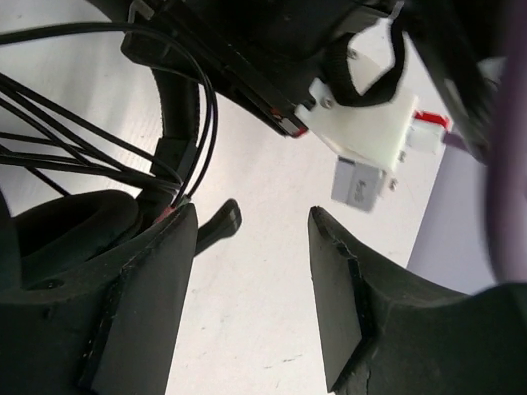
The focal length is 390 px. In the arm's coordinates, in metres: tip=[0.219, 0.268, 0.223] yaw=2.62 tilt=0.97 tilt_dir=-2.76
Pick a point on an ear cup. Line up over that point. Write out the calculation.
Ear cup: at (43, 227)
Where the gripper would land: (135, 175)
Offset right in the picture: about -0.054 m
Offset up in the picture: about -0.015 m
Picture right, in the arm's axes = (cos(yaw), sin(yaw)) = (cos(2.62), sin(2.62)) = (-0.867, 0.498)
Picture up, in the arm's axes = (-sin(yaw), cos(yaw)) = (-0.498, -0.867)
Move = offset right * picture right + offset up * picture up = -0.054 * (-0.867, 0.498) + (-0.015) * (-0.498, -0.867) = (0.054, -0.014) m
New position = tip + move = (0.219, 0.268) + (0.054, -0.014) = (0.273, 0.254) m
Distance to move = sqrt(0.054^2 + (-0.014)^2) = 0.056 m
Lined up already (within 0.02 m)? 0.056 >= 0.02, so no
